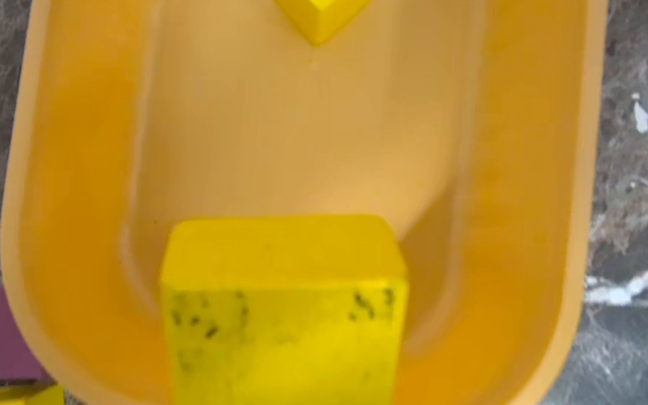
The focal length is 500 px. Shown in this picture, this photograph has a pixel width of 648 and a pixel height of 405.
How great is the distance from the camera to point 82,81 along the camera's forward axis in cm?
16.2

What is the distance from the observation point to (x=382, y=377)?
6.5cm

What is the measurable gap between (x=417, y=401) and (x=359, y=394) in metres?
0.103

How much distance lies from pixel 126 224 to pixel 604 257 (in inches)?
7.56

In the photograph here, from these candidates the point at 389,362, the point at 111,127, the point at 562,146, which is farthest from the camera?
the point at 111,127

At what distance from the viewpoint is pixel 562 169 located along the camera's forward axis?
5.95 inches

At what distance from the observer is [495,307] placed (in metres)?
0.175

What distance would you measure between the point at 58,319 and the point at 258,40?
127mm

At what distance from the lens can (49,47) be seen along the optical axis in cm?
14.2

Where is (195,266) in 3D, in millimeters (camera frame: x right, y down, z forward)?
(-15, 7, 58)

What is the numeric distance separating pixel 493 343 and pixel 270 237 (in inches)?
4.92

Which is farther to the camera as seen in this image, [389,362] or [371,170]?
[371,170]

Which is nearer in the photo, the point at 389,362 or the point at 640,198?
the point at 389,362

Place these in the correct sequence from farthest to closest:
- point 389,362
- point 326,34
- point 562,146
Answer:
point 326,34 → point 562,146 → point 389,362

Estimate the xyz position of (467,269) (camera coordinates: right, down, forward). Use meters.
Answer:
(0.054, 0.024, 0.199)

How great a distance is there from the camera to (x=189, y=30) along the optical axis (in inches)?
8.15

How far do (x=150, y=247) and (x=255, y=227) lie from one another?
5.81 inches

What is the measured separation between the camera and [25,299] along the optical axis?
13.4cm

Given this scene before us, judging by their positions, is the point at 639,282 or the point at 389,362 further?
the point at 639,282

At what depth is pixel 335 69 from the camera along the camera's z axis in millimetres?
209

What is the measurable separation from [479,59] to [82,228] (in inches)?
6.44

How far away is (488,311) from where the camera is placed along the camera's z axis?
0.588 ft

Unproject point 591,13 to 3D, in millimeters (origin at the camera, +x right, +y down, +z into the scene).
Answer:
(74, -49, 149)
